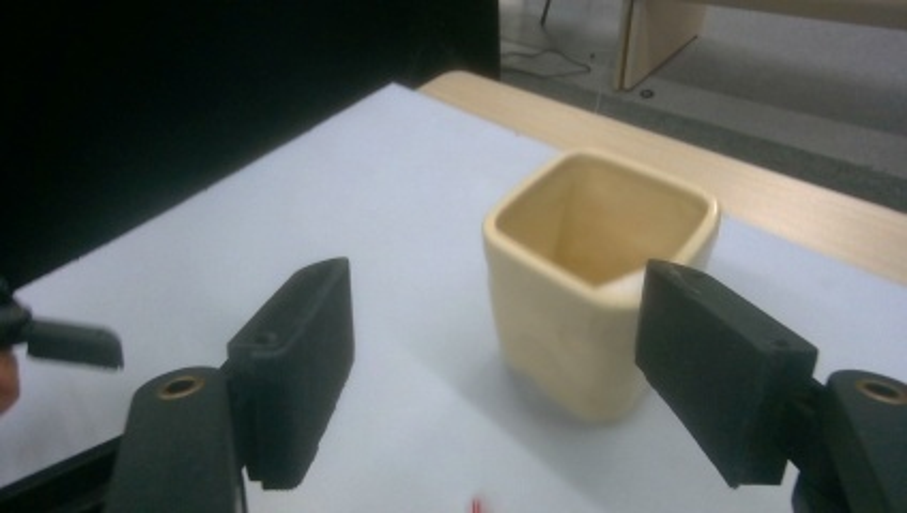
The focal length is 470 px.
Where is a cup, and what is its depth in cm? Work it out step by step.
Location: (600, 214)
Opposite edges: (531, 378), (632, 161)
Size in the image = √((632 - 531)² + (378 - 161)²) = 239 px
Physical size ≈ 12.6 cm
Distance = focal length × physical size / size in the image = 470 × 12.6 / 239 = 24.8 cm
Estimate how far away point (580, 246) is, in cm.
27.5
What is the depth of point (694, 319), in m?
0.08
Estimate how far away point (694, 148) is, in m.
0.43
